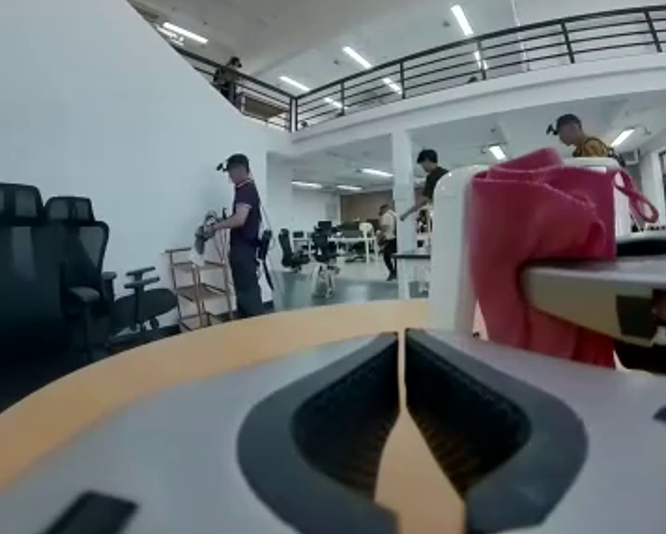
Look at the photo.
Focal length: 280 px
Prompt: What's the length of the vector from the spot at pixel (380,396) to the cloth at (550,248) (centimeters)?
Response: Around 9.6 centimeters.

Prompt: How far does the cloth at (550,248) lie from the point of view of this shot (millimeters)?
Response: Around 104 millimeters.

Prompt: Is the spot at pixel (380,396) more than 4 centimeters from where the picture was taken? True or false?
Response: True.

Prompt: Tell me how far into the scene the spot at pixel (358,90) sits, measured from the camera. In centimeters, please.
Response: Around 499.6 centimeters.

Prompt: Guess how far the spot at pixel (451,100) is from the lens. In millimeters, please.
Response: Around 3472 millimeters.

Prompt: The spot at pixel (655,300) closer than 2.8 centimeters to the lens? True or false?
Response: False.

